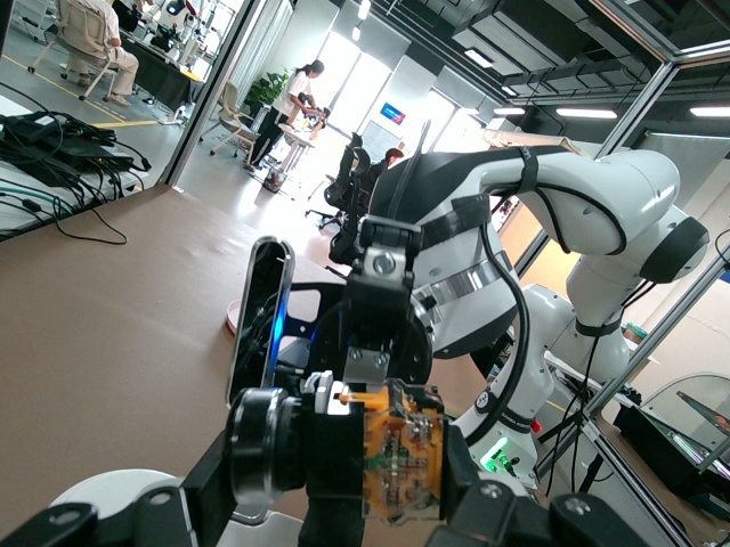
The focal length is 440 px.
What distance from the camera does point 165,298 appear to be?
867mm

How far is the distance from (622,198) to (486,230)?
0.193 meters

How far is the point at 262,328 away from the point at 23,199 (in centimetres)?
85.8

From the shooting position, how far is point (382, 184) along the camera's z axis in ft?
1.363

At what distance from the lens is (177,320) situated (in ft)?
2.695

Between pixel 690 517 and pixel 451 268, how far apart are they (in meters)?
1.702

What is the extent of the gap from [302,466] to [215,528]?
0.030m

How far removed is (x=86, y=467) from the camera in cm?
49.2

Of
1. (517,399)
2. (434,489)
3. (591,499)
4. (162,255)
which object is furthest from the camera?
(162,255)

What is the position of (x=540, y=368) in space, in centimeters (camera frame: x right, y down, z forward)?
(36.1, 19.0, 92.7)

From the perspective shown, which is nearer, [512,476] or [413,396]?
[413,396]

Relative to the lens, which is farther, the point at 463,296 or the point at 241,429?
the point at 463,296

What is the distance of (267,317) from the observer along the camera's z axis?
25.8 cm

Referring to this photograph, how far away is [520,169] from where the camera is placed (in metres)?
0.456

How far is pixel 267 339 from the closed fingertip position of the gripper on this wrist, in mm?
103

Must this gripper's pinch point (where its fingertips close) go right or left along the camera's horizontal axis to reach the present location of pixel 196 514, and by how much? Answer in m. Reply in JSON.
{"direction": "left", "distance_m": 0.035}

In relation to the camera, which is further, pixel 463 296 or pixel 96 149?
pixel 96 149

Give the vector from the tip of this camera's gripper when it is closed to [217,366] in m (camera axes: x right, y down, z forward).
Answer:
(-0.255, 0.092, 0.608)

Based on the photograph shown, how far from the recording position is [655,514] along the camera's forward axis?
143.8cm

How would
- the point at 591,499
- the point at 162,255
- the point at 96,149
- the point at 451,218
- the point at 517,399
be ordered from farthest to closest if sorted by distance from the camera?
the point at 96,149 > the point at 162,255 > the point at 517,399 > the point at 451,218 > the point at 591,499

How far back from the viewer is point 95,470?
495 mm

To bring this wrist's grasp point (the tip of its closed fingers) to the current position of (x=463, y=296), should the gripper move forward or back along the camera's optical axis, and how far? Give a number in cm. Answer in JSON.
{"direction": "forward", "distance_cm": 23.3}

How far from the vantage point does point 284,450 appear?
0.446 ft

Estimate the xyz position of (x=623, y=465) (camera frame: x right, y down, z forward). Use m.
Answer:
(0.938, 0.689, 1.611)

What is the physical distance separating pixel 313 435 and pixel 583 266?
706mm

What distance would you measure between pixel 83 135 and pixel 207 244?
1.440ft

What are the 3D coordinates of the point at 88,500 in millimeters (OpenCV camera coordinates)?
(-193, 154, 302)
